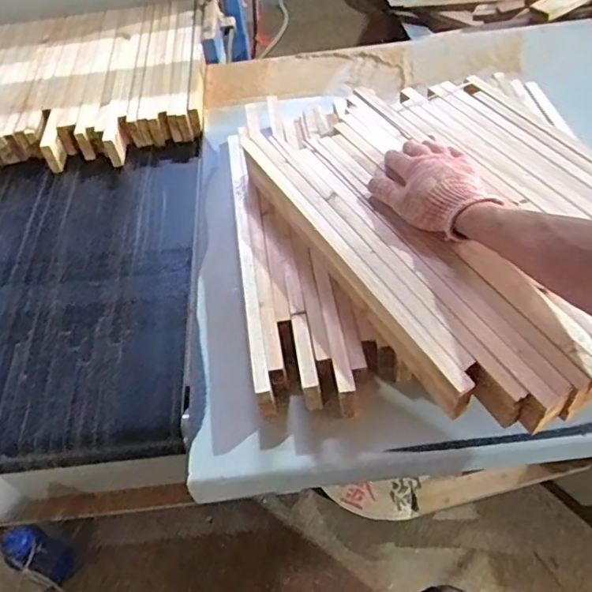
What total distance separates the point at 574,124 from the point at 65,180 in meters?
1.061

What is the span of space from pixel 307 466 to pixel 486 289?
28.2 centimetres

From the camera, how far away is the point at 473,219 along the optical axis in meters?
0.584

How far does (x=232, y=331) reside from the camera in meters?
0.733

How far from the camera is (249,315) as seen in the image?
2.253 feet

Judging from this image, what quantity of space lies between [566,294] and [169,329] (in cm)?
50.4

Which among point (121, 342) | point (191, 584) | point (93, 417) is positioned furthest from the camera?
point (191, 584)

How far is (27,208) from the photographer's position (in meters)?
0.967

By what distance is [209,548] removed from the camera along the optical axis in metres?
1.464

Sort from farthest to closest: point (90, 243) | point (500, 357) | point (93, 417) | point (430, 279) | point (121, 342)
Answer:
point (90, 243), point (121, 342), point (93, 417), point (430, 279), point (500, 357)

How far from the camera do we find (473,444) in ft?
2.027

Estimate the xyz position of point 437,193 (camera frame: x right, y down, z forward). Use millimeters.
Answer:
(163, -118, 636)

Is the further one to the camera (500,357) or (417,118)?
(417,118)

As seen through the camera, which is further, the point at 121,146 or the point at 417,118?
the point at 121,146

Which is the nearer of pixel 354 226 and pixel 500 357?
pixel 500 357

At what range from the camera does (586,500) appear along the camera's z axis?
143.6 cm

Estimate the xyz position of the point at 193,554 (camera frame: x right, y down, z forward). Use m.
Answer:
(-0.270, 0.682, 1.459)

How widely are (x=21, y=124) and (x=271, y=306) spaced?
671mm

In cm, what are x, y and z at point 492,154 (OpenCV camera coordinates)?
(26.8, -19.3, 75.2)

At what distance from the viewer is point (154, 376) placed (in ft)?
2.400

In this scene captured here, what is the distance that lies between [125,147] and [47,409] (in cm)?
51.5

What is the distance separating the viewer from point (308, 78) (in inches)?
45.41

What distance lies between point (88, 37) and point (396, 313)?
1.013m
